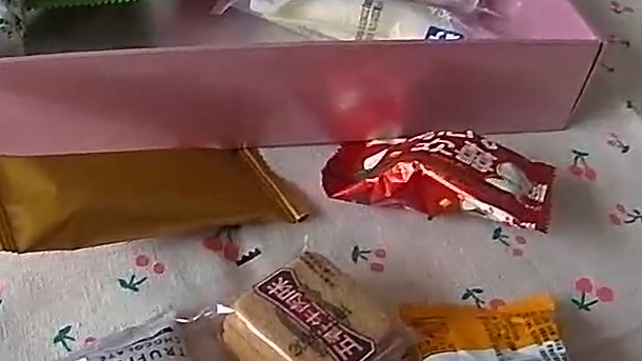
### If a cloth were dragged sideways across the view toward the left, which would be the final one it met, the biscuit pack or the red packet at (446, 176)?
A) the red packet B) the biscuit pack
B) the biscuit pack

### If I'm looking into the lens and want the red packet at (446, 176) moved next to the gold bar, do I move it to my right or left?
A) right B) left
A) right

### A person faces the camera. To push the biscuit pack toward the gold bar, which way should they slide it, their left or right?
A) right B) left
A) right

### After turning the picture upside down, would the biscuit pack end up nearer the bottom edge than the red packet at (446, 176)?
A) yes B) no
B) no

